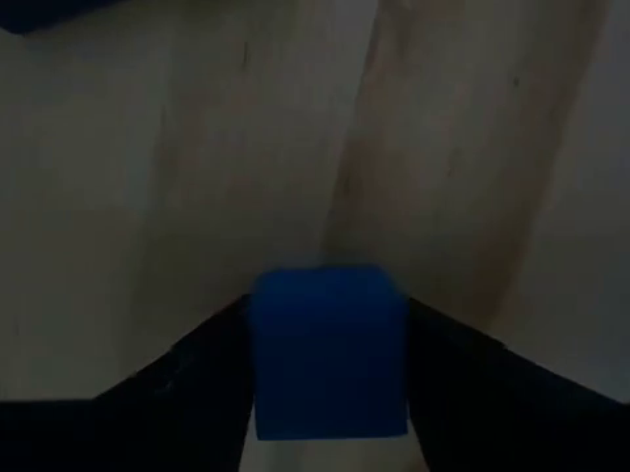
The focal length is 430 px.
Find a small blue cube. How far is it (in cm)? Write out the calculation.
Location: (331, 348)
Edge pixels: (328, 268), (328, 439)
Span in pixels = 439 − 268 = 171 px
Actual span ≈ 3.7 cm
Depth = focal length × actual span ÷ span in pixels = 430 × 3.7 ÷ 171 = 9.3 cm
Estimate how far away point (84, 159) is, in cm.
10.5
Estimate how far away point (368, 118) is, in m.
0.100
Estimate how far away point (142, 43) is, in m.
0.101
